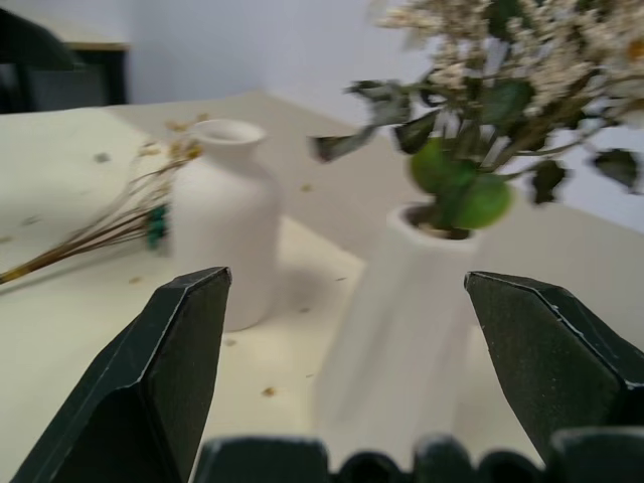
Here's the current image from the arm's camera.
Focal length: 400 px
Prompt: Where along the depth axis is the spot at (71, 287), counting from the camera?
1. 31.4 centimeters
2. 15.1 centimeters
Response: 1

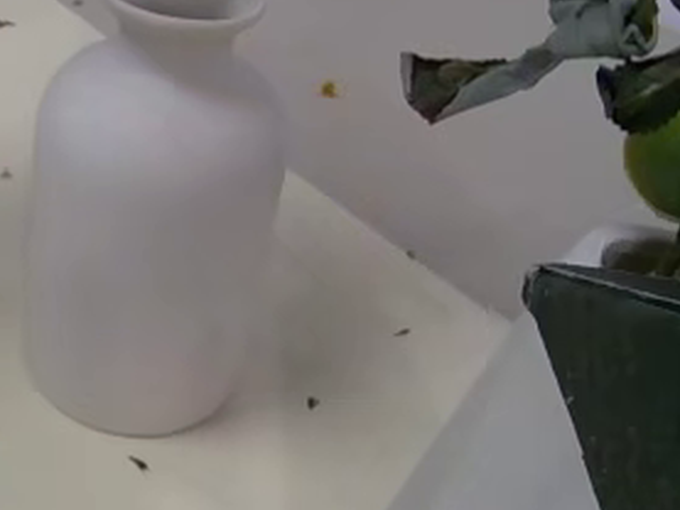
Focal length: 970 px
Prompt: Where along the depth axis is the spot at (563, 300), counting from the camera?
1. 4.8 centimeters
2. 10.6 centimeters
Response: 2

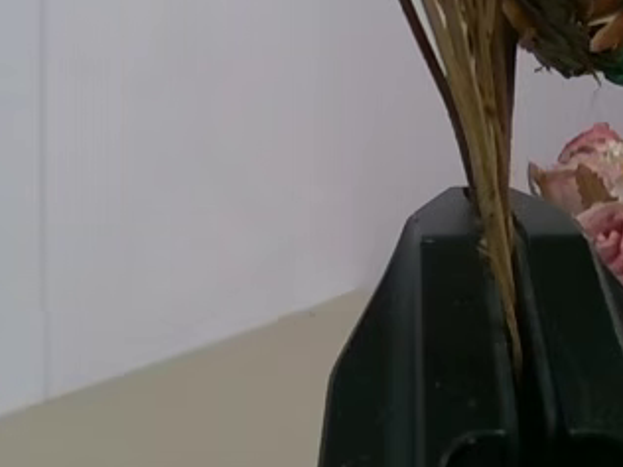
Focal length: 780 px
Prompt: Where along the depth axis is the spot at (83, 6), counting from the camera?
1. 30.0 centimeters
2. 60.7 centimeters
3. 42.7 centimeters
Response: 2

